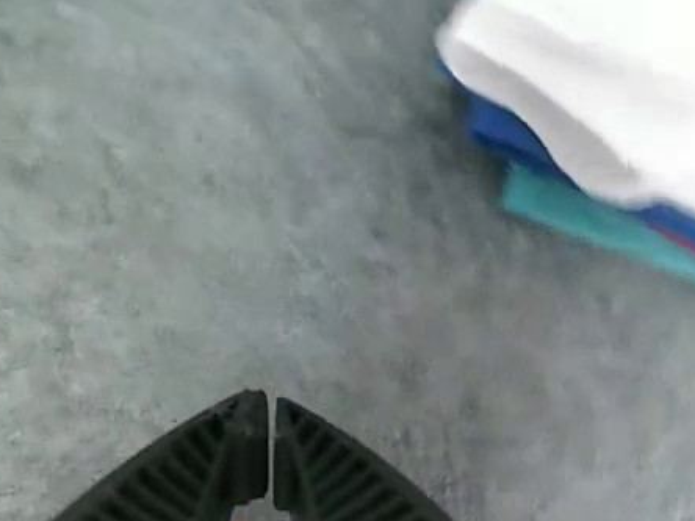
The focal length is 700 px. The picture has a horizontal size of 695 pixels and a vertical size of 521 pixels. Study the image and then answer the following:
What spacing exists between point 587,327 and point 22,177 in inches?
7.30

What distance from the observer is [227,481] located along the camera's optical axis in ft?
0.375

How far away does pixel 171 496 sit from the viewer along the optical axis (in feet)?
0.328

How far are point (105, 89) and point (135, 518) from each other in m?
0.156

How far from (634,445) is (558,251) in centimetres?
7.2

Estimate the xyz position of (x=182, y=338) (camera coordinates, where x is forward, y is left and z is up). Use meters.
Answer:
(0.223, 0.053, -0.025)

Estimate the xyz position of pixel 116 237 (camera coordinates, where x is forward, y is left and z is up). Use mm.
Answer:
(218, 72, 7)

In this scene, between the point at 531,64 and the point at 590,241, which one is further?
the point at 590,241

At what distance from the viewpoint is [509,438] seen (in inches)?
9.28

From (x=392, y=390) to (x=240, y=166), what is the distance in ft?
0.286

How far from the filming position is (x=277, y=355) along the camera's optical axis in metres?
0.226

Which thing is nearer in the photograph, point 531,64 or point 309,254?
point 531,64

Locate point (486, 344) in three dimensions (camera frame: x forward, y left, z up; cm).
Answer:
(23.2, -4.5, -2.8)

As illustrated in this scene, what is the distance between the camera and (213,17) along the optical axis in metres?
0.216

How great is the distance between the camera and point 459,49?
17.0 centimetres

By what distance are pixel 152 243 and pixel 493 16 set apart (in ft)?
0.394

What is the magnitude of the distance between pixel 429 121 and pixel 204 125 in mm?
70

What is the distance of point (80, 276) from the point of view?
21.8 centimetres

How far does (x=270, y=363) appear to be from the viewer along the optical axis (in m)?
0.226

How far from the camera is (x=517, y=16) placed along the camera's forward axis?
0.521 feet
